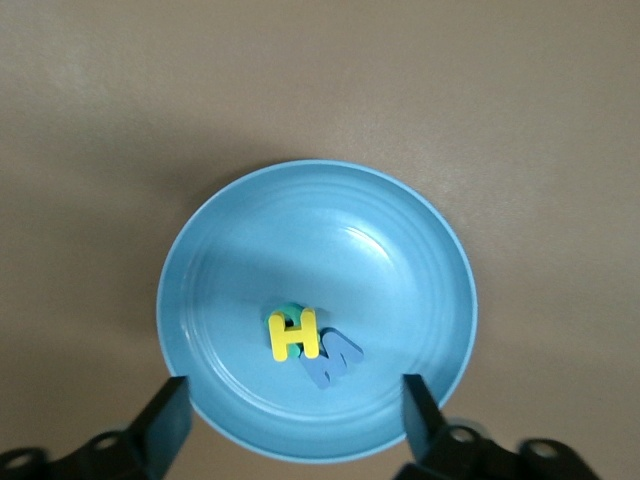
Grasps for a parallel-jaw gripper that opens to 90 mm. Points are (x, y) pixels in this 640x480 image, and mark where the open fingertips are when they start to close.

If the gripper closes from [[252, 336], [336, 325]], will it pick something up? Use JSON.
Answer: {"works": true}

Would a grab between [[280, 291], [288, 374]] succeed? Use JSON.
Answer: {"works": true}

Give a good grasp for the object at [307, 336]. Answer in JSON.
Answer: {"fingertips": [[255, 336], [334, 328]]}

